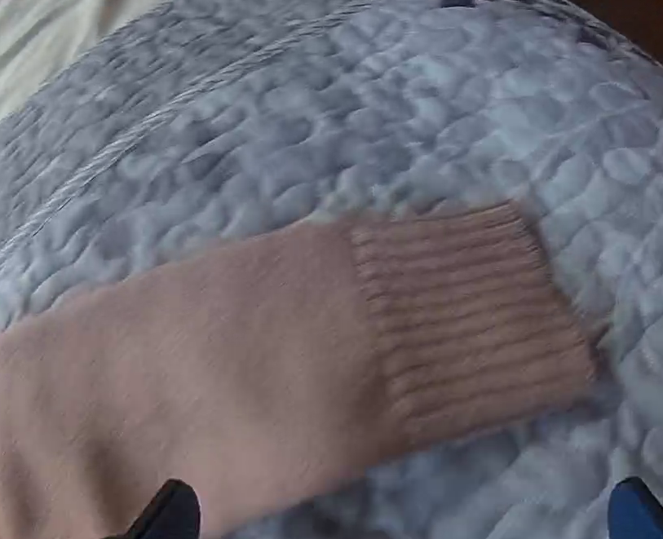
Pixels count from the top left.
What depth would a depth sensor at the camera report for pixel (537, 157) (centimetres)?
Answer: approx. 19.3 cm
So how far is pixel (516, 433) from pixel (242, 189) (centimetres)?
Answer: approx. 14.8 cm
Let me know the depth of pixel (242, 189). (in centimetres)
Answer: approx. 21.5 cm
